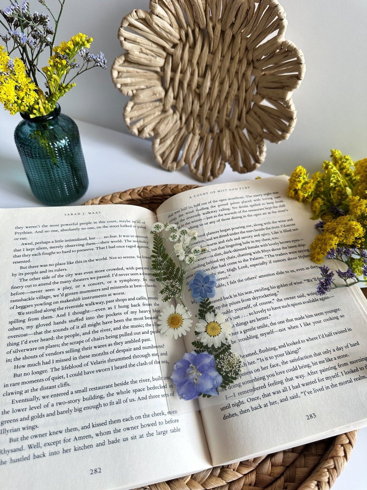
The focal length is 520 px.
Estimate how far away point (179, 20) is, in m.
0.464
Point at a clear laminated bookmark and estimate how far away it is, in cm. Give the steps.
Pixel: (196, 321)
Endpoints: (168, 213), (228, 416)
Size in pixels = √((228 - 168)² + (416 - 213)²) = 212 px
Real size ≈ 16.4 cm
Depth = focal length · real size / size in pixels = 520 · 16.4 / 212 = 40.2 cm
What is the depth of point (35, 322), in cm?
40.1
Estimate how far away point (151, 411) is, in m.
0.372
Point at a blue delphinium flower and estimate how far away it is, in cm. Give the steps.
Pixel: (196, 375)
Endpoints: (173, 382), (216, 370)
Size in pixels = √((216 - 173)² + (382 - 370)²) = 45 px
Real size ≈ 3.2 cm
Depth = focal length · real size / size in pixels = 520 · 3.2 / 45 = 37.0 cm
